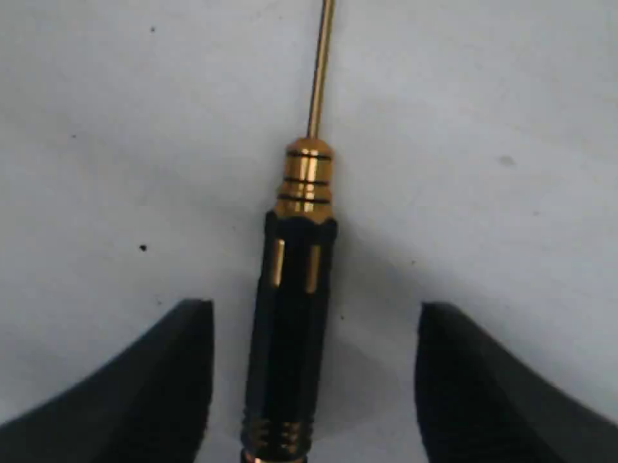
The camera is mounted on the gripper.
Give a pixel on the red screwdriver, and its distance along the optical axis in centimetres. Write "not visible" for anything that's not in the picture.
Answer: not visible
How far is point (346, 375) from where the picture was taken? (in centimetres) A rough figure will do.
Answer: 16 cm
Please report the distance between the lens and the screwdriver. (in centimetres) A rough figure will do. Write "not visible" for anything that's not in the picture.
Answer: 14 cm
